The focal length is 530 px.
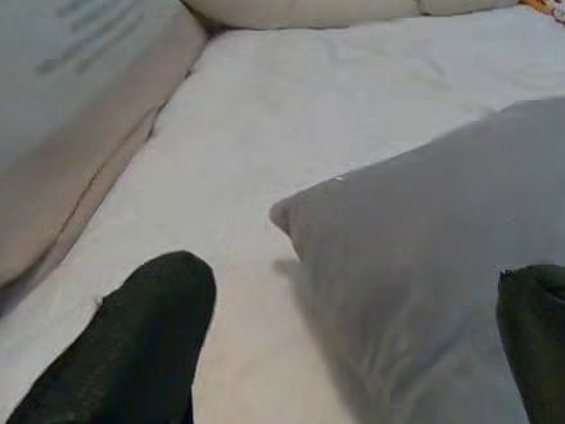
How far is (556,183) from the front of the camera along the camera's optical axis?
0.251m

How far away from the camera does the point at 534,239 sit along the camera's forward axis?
22.5 centimetres

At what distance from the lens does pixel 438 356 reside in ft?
0.688

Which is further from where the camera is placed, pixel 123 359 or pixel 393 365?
pixel 393 365

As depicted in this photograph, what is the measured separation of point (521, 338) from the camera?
8.9cm

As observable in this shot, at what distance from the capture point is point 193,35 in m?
1.013

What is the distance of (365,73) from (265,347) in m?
0.579

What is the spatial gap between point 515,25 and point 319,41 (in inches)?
14.39

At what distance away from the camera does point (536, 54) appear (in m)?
0.836

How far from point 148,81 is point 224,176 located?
28.6 cm

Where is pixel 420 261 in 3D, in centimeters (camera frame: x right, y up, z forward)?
(6.3, -2.3, 23.6)

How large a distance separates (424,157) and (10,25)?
424 mm

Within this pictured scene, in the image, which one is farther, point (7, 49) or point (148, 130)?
point (148, 130)

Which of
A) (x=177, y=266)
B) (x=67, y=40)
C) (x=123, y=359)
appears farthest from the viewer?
(x=67, y=40)

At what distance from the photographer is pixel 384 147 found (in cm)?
60.5

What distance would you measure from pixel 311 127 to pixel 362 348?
45.6cm

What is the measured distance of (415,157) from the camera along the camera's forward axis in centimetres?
32.2

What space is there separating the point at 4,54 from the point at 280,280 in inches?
13.19

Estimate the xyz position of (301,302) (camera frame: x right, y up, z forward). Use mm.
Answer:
(14, -68, 390)

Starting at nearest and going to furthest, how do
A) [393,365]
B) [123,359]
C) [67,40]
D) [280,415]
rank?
[123,359]
[393,365]
[280,415]
[67,40]

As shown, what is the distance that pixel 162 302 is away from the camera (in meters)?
0.080

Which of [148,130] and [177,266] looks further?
[148,130]

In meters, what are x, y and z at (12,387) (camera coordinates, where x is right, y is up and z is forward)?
(-0.181, -0.118, 0.356)
